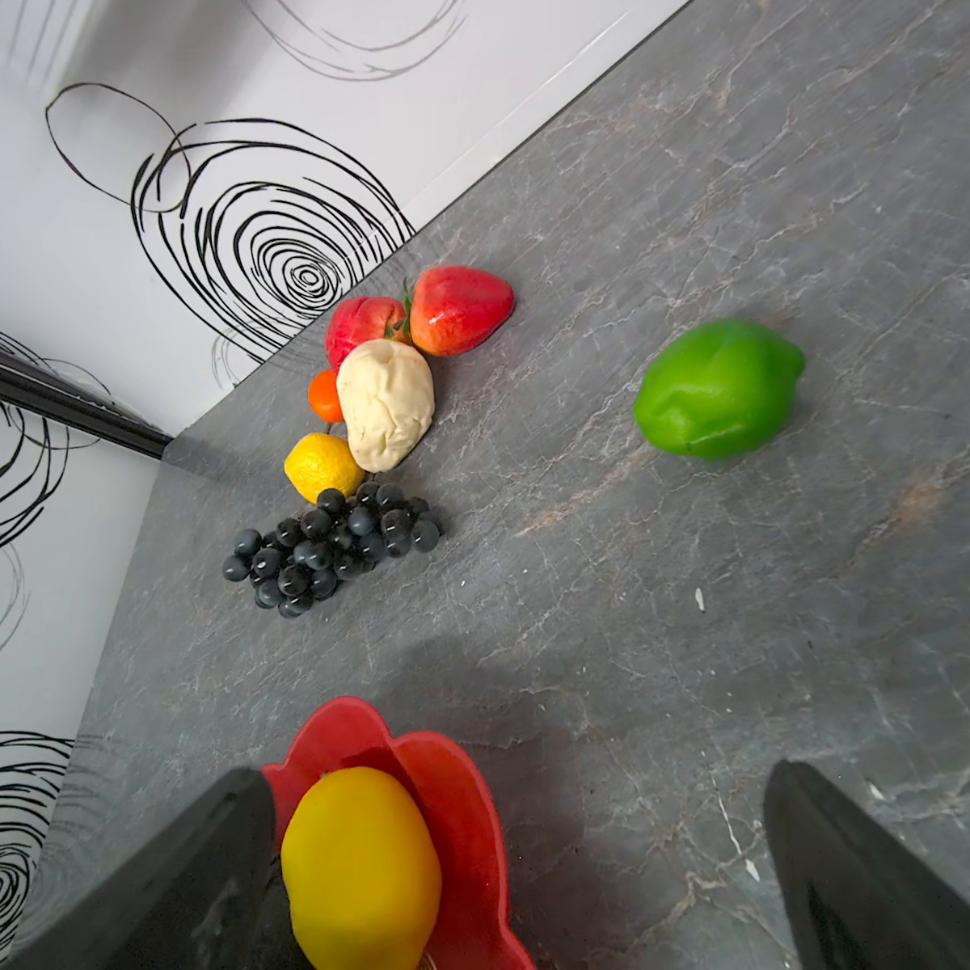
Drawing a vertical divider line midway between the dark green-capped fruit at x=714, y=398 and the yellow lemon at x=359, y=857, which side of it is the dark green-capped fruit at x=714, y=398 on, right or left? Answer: right
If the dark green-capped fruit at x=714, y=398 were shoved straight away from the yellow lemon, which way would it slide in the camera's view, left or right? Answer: right
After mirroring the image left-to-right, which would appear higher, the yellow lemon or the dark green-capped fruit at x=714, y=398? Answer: the dark green-capped fruit
